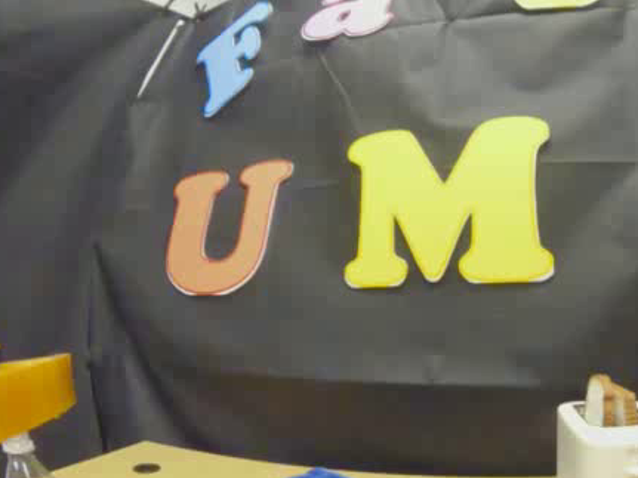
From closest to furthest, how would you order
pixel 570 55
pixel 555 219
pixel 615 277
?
1. pixel 615 277
2. pixel 555 219
3. pixel 570 55

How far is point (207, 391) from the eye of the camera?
2.976ft

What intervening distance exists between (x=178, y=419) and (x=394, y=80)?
0.896 metres

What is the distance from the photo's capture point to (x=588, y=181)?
0.628 metres

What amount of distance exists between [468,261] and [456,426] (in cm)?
29.7

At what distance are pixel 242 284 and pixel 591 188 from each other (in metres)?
0.653

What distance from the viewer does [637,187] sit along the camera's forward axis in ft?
1.894

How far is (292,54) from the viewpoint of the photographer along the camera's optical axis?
3.519ft

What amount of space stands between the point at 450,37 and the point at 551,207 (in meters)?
0.476

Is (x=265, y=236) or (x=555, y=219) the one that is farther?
(x=265, y=236)

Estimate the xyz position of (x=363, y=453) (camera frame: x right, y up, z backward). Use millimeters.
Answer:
(51, -403, -728)

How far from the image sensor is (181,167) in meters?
1.149

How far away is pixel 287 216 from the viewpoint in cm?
90.8

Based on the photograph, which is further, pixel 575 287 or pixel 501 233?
pixel 501 233

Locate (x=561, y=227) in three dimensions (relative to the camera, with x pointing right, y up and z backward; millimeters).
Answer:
(355, 27, -636)

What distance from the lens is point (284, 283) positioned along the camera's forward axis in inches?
34.15

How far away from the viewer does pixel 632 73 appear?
63.3 centimetres

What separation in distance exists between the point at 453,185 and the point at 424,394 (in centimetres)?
38.5

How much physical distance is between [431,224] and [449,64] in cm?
37.1

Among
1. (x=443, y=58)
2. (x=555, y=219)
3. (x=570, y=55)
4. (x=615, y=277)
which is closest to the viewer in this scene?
(x=615, y=277)

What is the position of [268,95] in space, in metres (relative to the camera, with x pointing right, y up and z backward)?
(-0.144, 0.370, -1.062)

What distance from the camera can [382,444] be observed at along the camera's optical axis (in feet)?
2.338

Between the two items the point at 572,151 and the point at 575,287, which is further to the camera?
the point at 572,151
